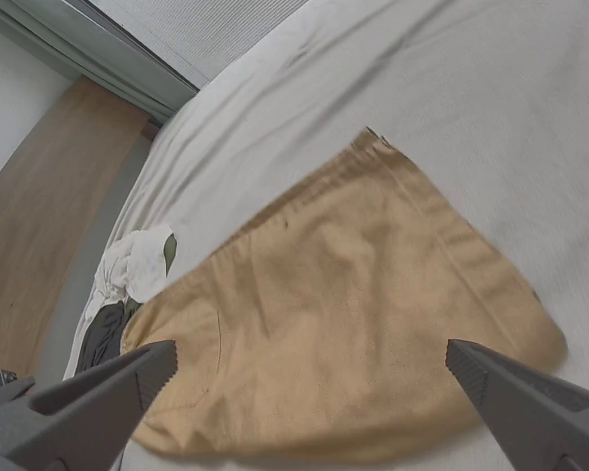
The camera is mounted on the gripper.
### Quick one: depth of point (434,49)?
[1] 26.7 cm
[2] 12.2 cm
[1] 26.7 cm

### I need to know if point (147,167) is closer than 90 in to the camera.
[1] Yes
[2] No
[1] Yes

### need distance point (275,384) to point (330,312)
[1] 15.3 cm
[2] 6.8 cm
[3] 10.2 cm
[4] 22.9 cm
[2] 6.8 cm

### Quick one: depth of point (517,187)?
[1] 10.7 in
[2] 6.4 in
[2] 6.4 in

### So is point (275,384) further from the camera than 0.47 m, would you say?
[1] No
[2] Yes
[1] No

